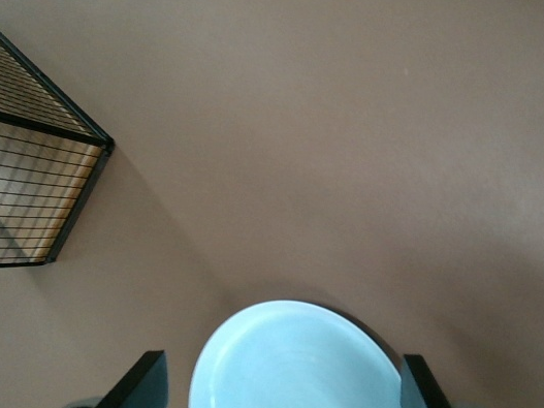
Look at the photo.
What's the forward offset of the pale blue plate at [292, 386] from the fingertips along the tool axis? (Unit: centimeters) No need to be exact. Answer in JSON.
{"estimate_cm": 13}
